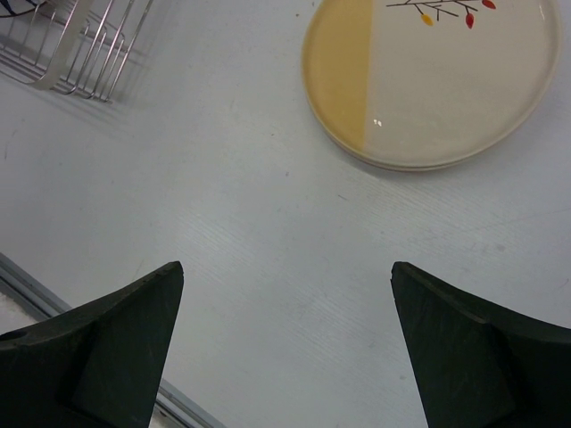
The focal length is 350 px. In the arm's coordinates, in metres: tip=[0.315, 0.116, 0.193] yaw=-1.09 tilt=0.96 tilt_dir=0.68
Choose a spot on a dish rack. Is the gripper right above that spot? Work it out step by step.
Dish rack: at (70, 46)
Where the gripper would land: (343, 258)
Gap right in the image ≈ -0.236 m
Gap up in the image ≈ 0.199 m
Image right, in the arm's axes = (cos(yaw), sin(yaw)) = (cos(-1.09), sin(-1.09)) = (0.462, -0.887)
Image up, in the arm's axes = (-sin(yaw), cos(yaw)) = (0.887, 0.462)
Move = gap right · image right + gap up · image up = -0.236 · (0.462, -0.887) + 0.199 · (0.887, 0.462) = (0.067, 0.301) m
Goal = tip + move = (0.315, 0.116) + (0.067, 0.301) = (0.382, 0.417) m
Distance to move = √(0.067² + 0.301²) = 0.308 m
Lined up (within 0.02 m)? 0.308 ≥ 0.02, so no
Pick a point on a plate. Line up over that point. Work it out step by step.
Plate: at (417, 84)
Where the gripper would land: (343, 258)
Gap right in the image ≈ 0.073 m
Gap up in the image ≈ 0.150 m
Image right, in the arm's axes = (cos(yaw), sin(yaw)) = (cos(-1.09), sin(-1.09)) = (0.462, -0.887)
Image up, in the arm's axes = (-sin(yaw), cos(yaw)) = (0.887, 0.462)
Move = gap right · image right + gap up · image up = 0.073 · (0.462, -0.887) + 0.150 · (0.887, 0.462) = (0.167, 0.005) m
Goal = tip + move = (0.315, 0.116) + (0.167, 0.005) = (0.482, 0.121) m
Distance to move = √(0.167² + 0.005²) = 0.167 m
Lined up already (within 0.02 m)? 0.167 ≥ 0.02, so no
